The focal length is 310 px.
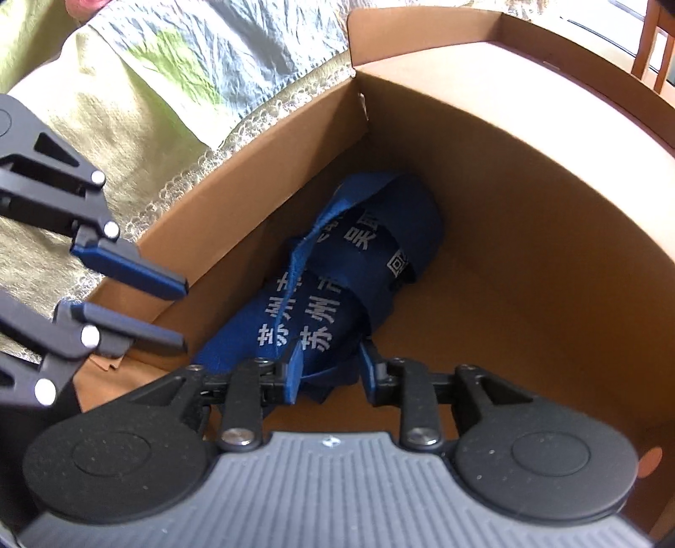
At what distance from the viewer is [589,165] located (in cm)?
11.1

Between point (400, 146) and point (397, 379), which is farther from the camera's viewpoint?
point (400, 146)

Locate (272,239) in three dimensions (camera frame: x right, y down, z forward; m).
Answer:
(-0.038, -0.025, 0.215)

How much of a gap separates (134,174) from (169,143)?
0.046 meters

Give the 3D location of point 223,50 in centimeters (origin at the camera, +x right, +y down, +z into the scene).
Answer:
(-10.1, -21.7, 23.4)

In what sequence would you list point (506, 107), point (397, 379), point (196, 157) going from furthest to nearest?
point (196, 157) > point (506, 107) > point (397, 379)

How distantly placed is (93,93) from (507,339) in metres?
0.379

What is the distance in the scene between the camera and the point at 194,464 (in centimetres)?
4.6

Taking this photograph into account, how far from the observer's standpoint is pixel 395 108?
17.3cm

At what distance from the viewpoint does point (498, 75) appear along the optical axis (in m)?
0.170

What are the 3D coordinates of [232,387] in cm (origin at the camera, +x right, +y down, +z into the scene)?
(-2.6, 3.0, 8.0)

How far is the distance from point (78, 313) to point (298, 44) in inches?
12.83

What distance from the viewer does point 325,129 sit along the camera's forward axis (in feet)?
0.611

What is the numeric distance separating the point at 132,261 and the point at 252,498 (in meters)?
0.131

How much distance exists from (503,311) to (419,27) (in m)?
0.229

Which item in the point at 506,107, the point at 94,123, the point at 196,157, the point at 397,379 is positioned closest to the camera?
the point at 397,379

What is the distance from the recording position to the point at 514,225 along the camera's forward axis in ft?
0.521

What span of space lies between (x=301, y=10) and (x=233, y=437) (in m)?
0.365

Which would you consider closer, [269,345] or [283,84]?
[269,345]

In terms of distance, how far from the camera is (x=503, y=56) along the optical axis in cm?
19.7

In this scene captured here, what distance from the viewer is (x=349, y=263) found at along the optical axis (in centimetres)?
18.8

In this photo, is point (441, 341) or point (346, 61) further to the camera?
point (346, 61)

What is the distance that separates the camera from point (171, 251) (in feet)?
0.546
